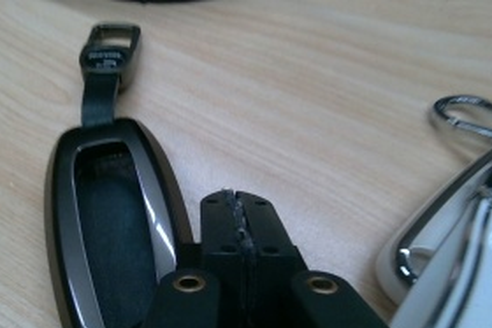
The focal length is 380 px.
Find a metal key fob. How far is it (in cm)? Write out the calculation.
Pixel: (118, 223)
Opposite edges: (46, 192), (173, 172)
Span in the image = √((173 − 46)² + (192 − 172)²) = 129 px
True span ≈ 3.9 cm
Depth = focal length × true span / span in the image = 380 × 3.9 / 129 = 11.5 cm
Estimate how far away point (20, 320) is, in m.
0.110
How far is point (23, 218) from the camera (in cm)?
12.6
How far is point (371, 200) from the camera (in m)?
0.131
